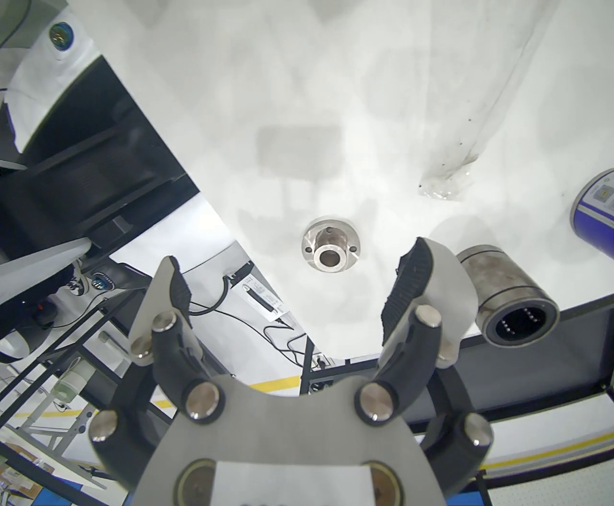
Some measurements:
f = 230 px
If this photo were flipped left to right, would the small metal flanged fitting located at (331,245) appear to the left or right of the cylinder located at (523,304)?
right

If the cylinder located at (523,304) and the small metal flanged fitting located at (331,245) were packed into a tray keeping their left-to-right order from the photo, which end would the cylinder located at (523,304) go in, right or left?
right

